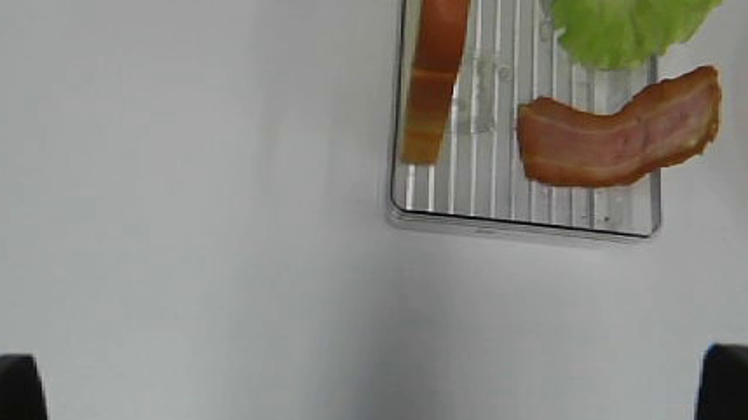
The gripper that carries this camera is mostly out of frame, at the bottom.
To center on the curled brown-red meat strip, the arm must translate right.
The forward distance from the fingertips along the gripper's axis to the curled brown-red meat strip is 33.9 cm.
